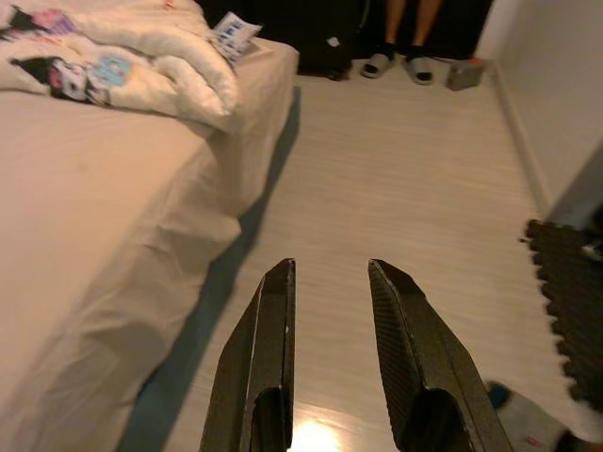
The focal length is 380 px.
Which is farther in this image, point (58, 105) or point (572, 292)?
point (572, 292)

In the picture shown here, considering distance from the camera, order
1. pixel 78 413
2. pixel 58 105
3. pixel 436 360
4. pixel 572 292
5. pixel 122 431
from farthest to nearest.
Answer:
pixel 572 292 → pixel 58 105 → pixel 122 431 → pixel 78 413 → pixel 436 360

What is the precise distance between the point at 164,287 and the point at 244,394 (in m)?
0.619

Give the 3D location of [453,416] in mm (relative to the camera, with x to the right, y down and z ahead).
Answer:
(26, 34, 67)

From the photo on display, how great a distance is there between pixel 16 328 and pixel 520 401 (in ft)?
3.049

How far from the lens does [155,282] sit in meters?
0.617

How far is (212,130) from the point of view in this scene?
2.618ft

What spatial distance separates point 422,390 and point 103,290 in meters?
0.537

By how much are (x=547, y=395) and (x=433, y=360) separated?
1.040 m

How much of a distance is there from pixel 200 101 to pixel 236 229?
0.972ft

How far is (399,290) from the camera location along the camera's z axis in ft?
0.295

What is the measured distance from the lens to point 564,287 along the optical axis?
107.4 cm

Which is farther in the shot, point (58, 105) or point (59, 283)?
point (58, 105)

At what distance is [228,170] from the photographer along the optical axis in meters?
0.846

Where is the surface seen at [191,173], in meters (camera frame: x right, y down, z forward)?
(-0.202, -0.090, 0.716)

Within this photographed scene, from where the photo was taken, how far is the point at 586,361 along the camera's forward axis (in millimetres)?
923

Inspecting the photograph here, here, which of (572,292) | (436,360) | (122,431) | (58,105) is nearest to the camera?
(436,360)

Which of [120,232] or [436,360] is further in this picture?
[120,232]

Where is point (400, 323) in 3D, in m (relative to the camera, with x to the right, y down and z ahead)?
(0.021, 0.021, 0.081)

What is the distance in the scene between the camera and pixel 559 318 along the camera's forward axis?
100.9 cm

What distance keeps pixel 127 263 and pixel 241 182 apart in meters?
0.408

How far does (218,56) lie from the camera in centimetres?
76.7

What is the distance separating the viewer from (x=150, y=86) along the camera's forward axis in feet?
2.661
